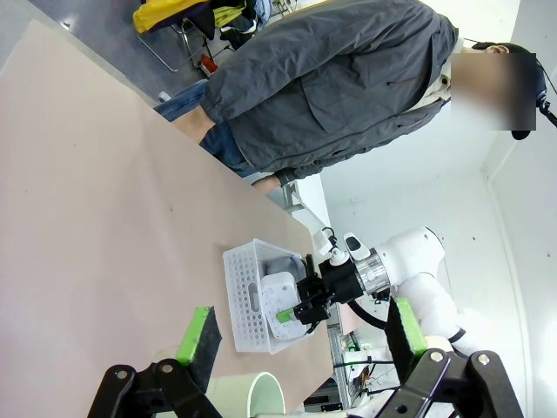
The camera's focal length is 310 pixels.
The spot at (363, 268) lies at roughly 554 mm from the camera.
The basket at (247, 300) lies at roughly 560 mm from the camera.
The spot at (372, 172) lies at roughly 3544 mm from the camera.
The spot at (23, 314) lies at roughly 211 mm from the camera.
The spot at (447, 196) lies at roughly 3494 mm from the camera.
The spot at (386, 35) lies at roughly 542 mm from the camera.
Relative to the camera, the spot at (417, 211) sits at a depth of 3611 mm.
